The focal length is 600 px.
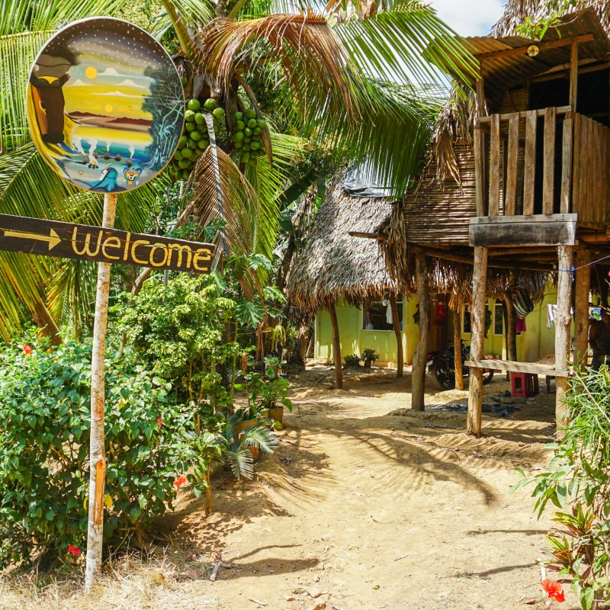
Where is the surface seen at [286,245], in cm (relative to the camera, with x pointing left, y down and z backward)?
(40, -128, -1289)

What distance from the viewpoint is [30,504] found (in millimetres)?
3553

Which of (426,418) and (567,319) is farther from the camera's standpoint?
(426,418)

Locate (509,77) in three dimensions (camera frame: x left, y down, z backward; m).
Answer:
(-2.39, -2.66, -7.05)

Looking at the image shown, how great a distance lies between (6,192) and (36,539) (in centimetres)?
233

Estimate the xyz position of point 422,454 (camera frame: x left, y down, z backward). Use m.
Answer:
(-1.16, 1.49, -5.98)

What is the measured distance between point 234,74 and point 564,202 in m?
3.42

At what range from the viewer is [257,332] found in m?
5.30

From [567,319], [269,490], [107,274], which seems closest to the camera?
[107,274]

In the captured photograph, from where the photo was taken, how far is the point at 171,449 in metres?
3.84

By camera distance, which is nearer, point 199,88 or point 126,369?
point 126,369

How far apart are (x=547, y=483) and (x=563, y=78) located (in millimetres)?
6933

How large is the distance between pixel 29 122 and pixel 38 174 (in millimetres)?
1612

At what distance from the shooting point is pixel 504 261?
872cm

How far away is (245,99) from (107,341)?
3308 millimetres

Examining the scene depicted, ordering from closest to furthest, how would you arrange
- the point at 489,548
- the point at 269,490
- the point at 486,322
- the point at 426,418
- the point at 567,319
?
the point at 489,548 < the point at 269,490 < the point at 567,319 < the point at 426,418 < the point at 486,322

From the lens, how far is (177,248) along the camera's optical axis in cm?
316

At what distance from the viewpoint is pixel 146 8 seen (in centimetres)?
843

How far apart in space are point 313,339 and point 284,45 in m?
12.9

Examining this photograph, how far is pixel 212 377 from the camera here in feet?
14.9

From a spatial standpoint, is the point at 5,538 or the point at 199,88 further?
the point at 199,88

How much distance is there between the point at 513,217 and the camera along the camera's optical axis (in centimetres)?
623

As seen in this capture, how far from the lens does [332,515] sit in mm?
4738
